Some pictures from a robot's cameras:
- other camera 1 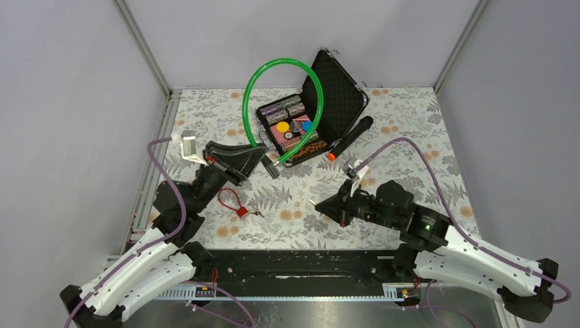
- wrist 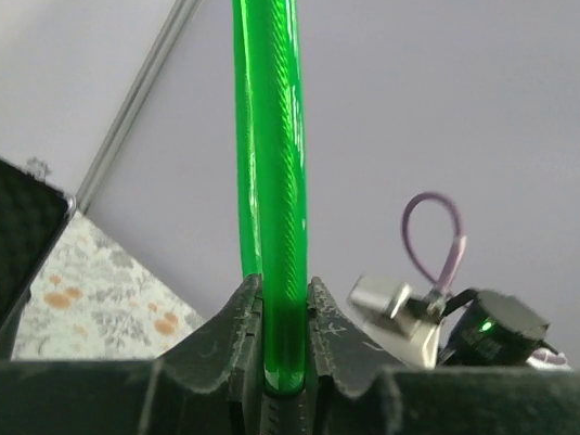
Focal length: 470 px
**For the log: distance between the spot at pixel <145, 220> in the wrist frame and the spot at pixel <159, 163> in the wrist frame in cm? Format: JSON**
{"answer_cm": 12.4}

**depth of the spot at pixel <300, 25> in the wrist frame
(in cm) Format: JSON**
{"answer_cm": 85.5}

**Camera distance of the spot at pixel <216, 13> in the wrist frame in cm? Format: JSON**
{"answer_cm": 90.6}

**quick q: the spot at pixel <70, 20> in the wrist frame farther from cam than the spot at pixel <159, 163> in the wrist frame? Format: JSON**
{"answer": false}

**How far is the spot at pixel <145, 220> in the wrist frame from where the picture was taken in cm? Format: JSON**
{"answer_cm": 98.7}

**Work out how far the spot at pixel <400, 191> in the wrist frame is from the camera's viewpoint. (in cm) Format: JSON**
{"answer_cm": 81.9}

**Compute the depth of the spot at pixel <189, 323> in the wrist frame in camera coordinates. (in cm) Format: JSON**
{"answer_cm": 87.1}

